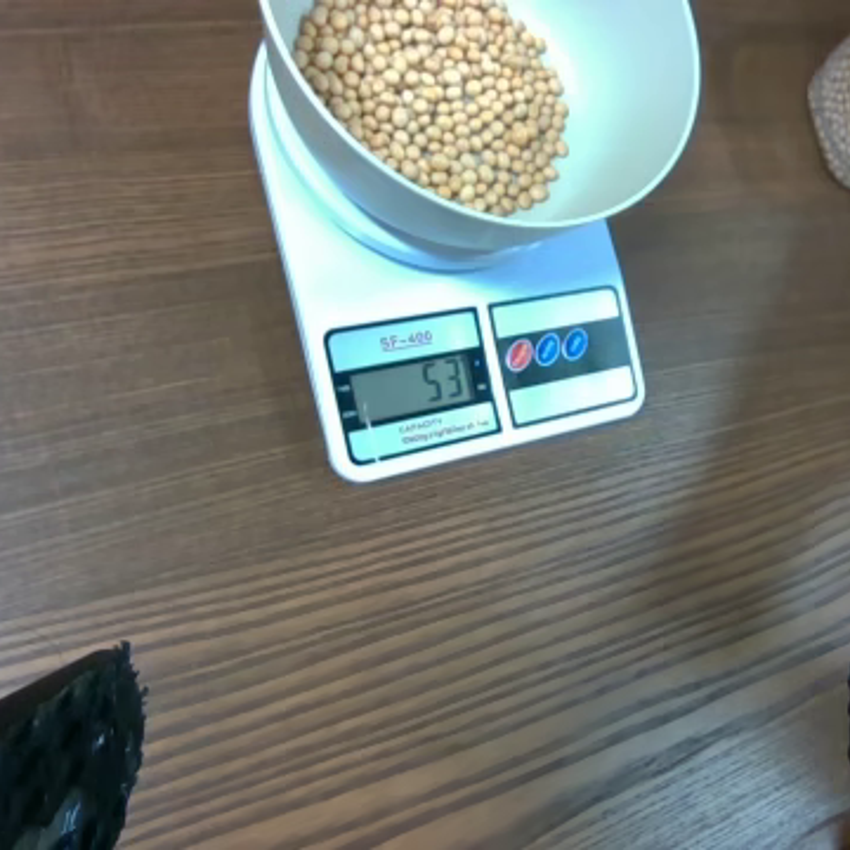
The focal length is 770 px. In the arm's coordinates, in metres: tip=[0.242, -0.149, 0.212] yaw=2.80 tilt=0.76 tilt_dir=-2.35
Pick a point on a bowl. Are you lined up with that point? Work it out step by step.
Bowl: at (624, 55)
Where the gripper would land, going straight down: (299, 625)
Error right in the picture: about 0.109 m
Error up in the picture: about 0.234 m
Picture right, in the arm's axes = (cos(yaw), sin(yaw)) = (cos(2.80), sin(2.80)) = (-0.942, 0.335)
Picture up, in the arm's axes = (-sin(yaw), cos(yaw)) = (-0.335, -0.942)
Move = error right * picture right + error up * picture up = 0.109 * (-0.942, 0.335) + 0.234 * (-0.335, -0.942) = (-0.181, -0.184) m
New position = tip + move = (0.242, -0.149) + (-0.181, -0.184) = (0.061, -0.333) m
Distance to move = sqrt((-0.181)^2 + (-0.184)^2) = 0.258 m
Lined up (within 0.02 m)? 0.258 >= 0.02, so no
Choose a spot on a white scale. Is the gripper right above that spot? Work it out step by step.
White scale: at (473, 362)
Where the gripper would land, going straight down: (299, 625)
Error right in the picture: about 0.063 m
Error up in the picture: about 0.109 m
Picture right, in the arm's axes = (cos(yaw), sin(yaw)) = (cos(2.80), sin(2.80)) = (-0.942, 0.335)
Picture up, in the arm's axes = (-sin(yaw), cos(yaw)) = (-0.335, -0.942)
Move = error right * picture right + error up * picture up = 0.063 * (-0.942, 0.335) + 0.109 * (-0.335, -0.942) = (-0.096, -0.082) m
New position = tip + move = (0.242, -0.149) + (-0.096, -0.082) = (0.146, -0.231) m
Distance to move = sqrt((-0.096)^2 + (-0.082)^2) = 0.126 m
Lined up (within 0.02 m)? 0.126 >= 0.02, so no
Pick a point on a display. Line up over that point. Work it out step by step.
Display: at (400, 390)
Where the gripper would land, going straight down: (299, 625)
Error right in the picture: about 0.033 m
Error up in the picture: about 0.093 m
Picture right, in the arm's axes = (cos(yaw), sin(yaw)) = (cos(2.80), sin(2.80)) = (-0.942, 0.335)
Picture up, in the arm's axes = (-sin(yaw), cos(yaw)) = (-0.335, -0.942)
Move = error right * picture right + error up * picture up = 0.033 * (-0.942, 0.335) + 0.093 * (-0.335, -0.942) = (-0.062, -0.077) m
New position = tip + move = (0.242, -0.149) + (-0.062, -0.077) = (0.180, -0.226) m
Distance to move = sqrt((-0.062)^2 + (-0.077)^2) = 0.099 m
Lined up before the move (within 0.02 m)? 0.099 >= 0.02, so no
